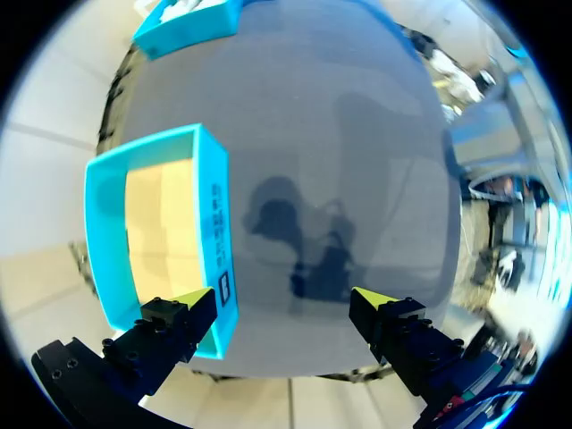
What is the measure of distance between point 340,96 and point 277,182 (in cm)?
25.6

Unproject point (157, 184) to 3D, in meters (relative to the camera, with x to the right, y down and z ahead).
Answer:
(-0.287, -0.078, 0.356)

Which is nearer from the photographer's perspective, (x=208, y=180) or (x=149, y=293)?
(x=208, y=180)

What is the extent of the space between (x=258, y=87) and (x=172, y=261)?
1.452ft

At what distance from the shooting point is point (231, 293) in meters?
0.343

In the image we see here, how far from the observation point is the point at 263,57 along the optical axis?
349mm

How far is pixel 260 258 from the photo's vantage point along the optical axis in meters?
0.374

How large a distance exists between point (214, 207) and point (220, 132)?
0.185 meters

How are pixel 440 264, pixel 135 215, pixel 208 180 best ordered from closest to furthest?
1. pixel 208 180
2. pixel 135 215
3. pixel 440 264

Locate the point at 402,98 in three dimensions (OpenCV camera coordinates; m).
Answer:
(0.323, -0.327, 0.360)

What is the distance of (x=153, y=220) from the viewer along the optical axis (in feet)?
1.174

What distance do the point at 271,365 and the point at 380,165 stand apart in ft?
1.852

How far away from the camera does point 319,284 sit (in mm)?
379

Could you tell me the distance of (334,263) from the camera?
0.378 meters

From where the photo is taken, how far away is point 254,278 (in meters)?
0.376

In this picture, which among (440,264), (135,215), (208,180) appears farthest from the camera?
(440,264)

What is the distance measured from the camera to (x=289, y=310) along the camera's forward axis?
382 millimetres

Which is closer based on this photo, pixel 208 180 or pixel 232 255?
pixel 208 180

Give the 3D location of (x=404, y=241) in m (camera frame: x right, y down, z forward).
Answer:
(0.283, 0.054, 0.378)

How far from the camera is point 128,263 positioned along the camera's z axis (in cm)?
35.0

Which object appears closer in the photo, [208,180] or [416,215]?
[208,180]

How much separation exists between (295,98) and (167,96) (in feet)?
1.102

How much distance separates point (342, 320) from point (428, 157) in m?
0.467
